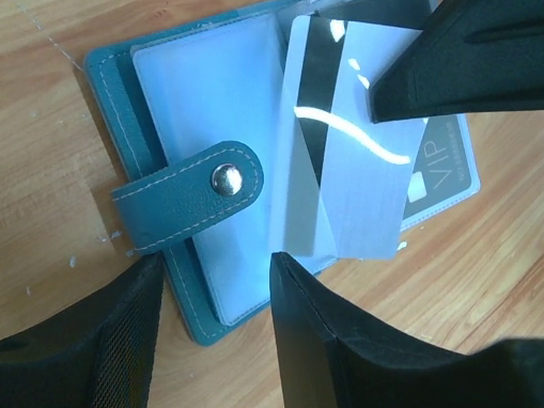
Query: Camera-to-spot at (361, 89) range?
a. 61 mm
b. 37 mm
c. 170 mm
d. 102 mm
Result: c. 170 mm
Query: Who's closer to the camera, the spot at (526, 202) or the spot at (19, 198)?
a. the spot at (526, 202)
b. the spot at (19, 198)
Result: b. the spot at (19, 198)
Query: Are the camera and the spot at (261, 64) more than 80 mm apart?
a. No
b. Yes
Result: b. Yes
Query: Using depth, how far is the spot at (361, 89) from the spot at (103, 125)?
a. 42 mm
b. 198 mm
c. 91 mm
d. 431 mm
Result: c. 91 mm
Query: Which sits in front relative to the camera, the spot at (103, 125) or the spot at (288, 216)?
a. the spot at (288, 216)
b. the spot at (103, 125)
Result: b. the spot at (103, 125)
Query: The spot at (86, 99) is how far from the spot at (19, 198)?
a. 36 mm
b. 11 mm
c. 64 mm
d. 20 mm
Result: a. 36 mm
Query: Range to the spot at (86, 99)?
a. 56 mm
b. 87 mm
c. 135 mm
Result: c. 135 mm
